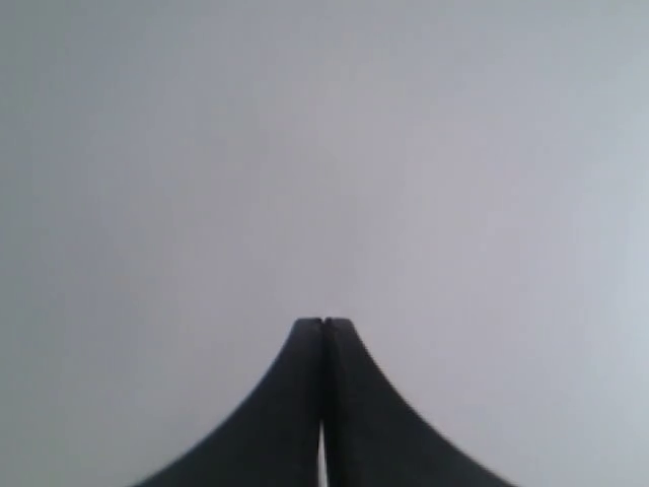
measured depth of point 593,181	16 inches
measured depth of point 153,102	16 inches
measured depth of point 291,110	16 inches
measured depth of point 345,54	16 inches
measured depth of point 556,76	16 inches
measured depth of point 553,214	16 inches
